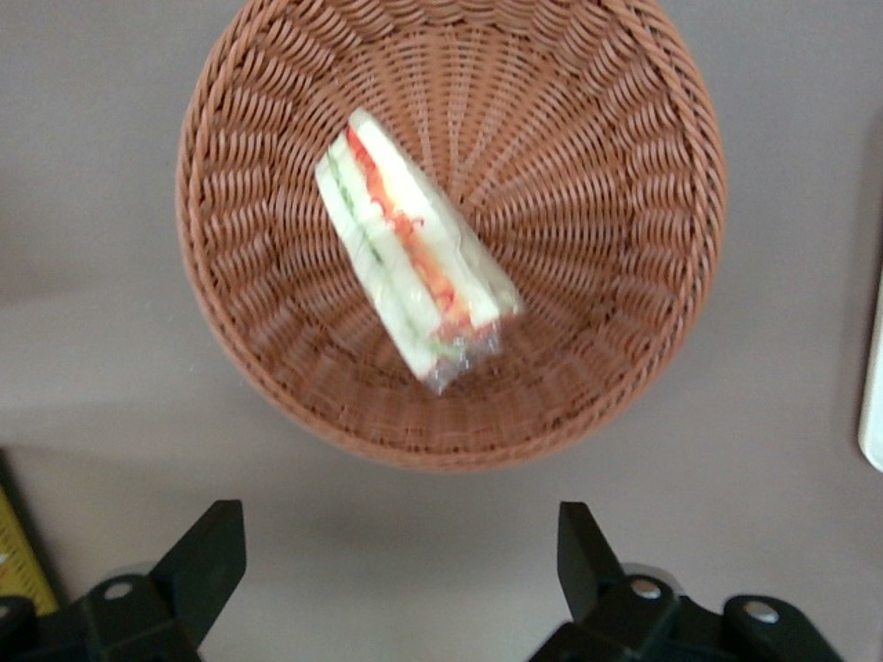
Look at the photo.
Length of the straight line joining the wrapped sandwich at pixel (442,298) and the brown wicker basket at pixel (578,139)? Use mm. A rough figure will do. 142
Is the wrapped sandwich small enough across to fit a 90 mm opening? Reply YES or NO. YES
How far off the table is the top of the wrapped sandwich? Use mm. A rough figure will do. 128
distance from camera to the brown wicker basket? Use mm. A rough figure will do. 303
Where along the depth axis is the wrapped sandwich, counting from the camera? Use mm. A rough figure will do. 232
